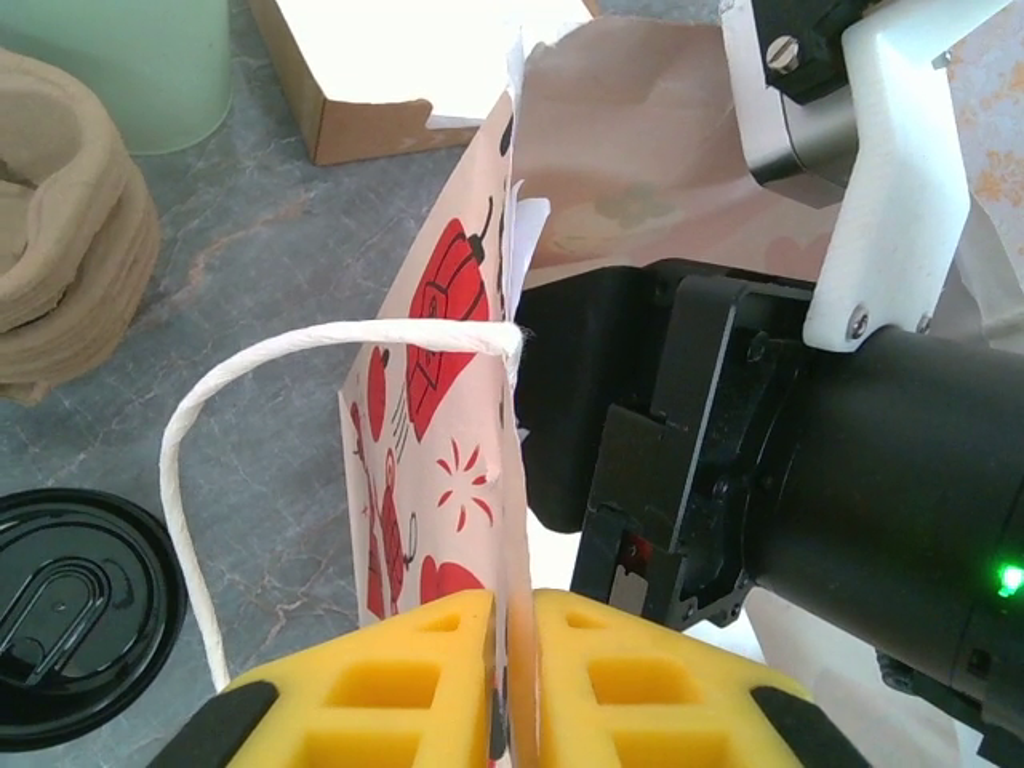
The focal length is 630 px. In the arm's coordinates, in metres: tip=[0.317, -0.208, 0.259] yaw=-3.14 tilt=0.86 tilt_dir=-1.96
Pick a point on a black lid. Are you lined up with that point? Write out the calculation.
Black lid: at (90, 575)
Where the gripper would land if lowered vertically: (512, 618)
Error right in the picture ≈ -0.092 m
Error up in the picture ≈ 0.011 m
Picture right, in the arm's axes = (cos(yaw), sin(yaw)) = (cos(-3.14), sin(-3.14)) = (-1.000, -0.002)
Picture up, in the arm's axes = (-sin(yaw), cos(yaw)) = (0.002, -1.000)
Move = error right × picture right + error up × picture up = -0.092 × (-1.000, -0.002) + 0.011 × (0.002, -1.000) = (0.092, -0.011) m
New position = tip + move = (0.317, -0.208) + (0.092, -0.011) = (0.409, -0.219) m
Length of the move = √(0.092² + (-0.011)²) = 0.093 m
Lined up (within 0.02 m)? 0.093 ≥ 0.02, so no
